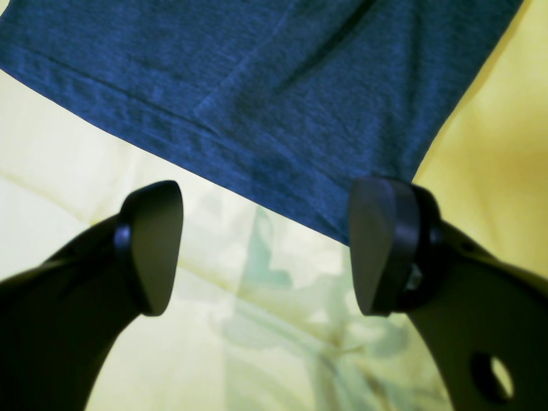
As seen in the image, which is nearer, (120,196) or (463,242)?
(463,242)

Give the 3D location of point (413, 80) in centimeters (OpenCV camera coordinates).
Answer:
(7.6, -6.8, 17.0)

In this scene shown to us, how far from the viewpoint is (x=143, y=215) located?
0.264 ft

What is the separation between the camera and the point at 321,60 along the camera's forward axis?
18.3cm

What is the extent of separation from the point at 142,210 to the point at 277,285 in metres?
0.132

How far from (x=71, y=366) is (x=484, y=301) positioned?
0.088 metres

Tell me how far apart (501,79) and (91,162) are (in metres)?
0.271

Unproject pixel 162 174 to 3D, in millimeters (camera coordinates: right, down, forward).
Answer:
(-80, -22, 221)

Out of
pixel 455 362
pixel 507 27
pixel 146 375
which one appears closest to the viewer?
pixel 455 362

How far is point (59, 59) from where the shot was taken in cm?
24.2

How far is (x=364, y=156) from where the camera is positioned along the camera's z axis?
0.180 meters

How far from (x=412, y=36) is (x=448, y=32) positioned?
0.68 inches

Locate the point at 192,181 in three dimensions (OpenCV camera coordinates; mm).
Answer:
(-56, -17, 214)

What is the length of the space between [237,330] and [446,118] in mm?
178

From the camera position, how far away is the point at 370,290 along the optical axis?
0.278 feet

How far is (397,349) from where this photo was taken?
0.180 m

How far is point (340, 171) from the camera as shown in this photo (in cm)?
18.4

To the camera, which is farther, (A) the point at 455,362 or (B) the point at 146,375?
(B) the point at 146,375

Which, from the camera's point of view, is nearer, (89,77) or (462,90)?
(462,90)

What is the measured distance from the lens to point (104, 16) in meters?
0.226

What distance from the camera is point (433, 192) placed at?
0.172m

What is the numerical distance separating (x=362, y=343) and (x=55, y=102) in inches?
11.30

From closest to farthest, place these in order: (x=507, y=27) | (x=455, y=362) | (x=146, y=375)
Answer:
(x=455, y=362), (x=507, y=27), (x=146, y=375)
